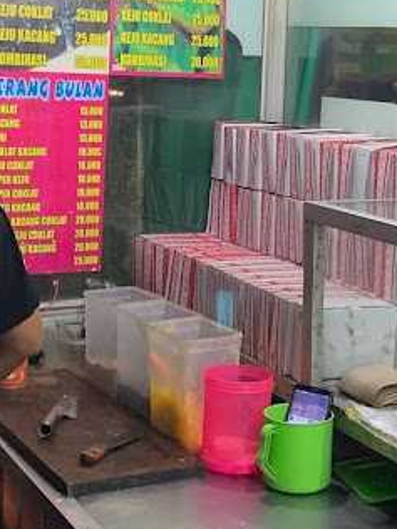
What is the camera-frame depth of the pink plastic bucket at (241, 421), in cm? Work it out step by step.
Edge pixels: (241, 364), (235, 478)
Actual size across the line of sight ≈ 24.2 cm
Size in pixels = sqrt((241 - 235)^2 + (478 - 364)^2) = 114 px
Focal length ≈ 1140 px
Distance = focal length * actual size / size in pixels = 1140 * 24.2 / 114 = 242.0 cm
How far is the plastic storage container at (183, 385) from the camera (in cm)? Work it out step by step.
Edge pixels: (194, 314), (194, 456)
Actual size across the line of sight ≈ 32.2 cm
Size in pixels = 456 - 314 = 142 px
Distance = focal length * actual size / size in pixels = 1140 * 32.2 / 142 = 258.5 cm
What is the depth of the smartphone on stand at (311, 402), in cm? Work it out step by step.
Edge pixels: (288, 406), (332, 406)
Actual size across the line of sight ≈ 9.0 cm
Size in pixels = 332 - 288 = 44 px
Distance = focal length * actual size / size in pixels = 1140 * 9.0 / 44 = 233.2 cm
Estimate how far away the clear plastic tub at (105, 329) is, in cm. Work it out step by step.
Edge pixels: (109, 286), (109, 372)
Actual size across the line of sight ≈ 23.2 cm
Size in pixels = 372 - 286 = 86 px
Distance = focal length * actual size / size in pixels = 1140 * 23.2 / 86 = 307.5 cm
